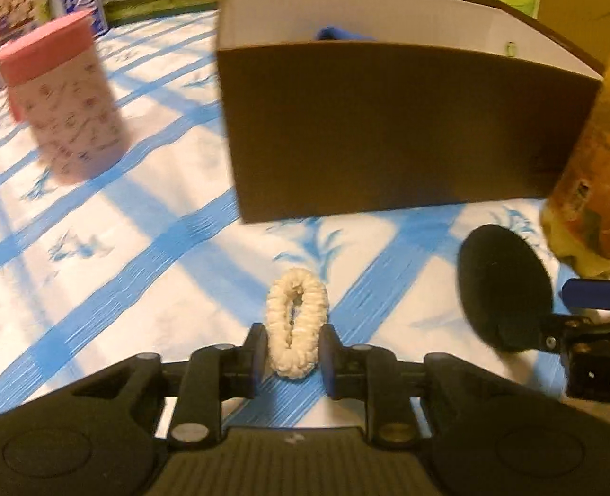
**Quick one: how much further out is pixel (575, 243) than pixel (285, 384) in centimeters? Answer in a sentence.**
Compared with pixel (285, 384), pixel (575, 243) is farther from the lens by 3.9 centimeters.

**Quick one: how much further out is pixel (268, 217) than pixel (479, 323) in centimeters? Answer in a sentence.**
Compared with pixel (479, 323), pixel (268, 217) is farther from the lens by 4.4 centimeters.

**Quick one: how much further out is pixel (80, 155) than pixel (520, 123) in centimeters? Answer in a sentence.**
Compared with pixel (520, 123), pixel (80, 155) is farther from the lens by 5.8 centimeters.

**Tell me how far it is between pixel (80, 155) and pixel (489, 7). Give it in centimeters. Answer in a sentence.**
The Euclidean distance from pixel (80, 155) to pixel (489, 7) measures 48.9 centimeters.

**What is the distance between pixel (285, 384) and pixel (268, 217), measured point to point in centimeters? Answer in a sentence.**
The real-world distance between pixel (285, 384) and pixel (268, 217) is approximately 10.7 centimeters.

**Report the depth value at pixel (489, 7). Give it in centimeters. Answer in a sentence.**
From the look of it, pixel (489, 7) is 32.6 centimeters from the camera.

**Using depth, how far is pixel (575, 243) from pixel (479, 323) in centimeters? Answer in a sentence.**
Pixel (575, 243) and pixel (479, 323) sit about 11.2 centimeters from each other.

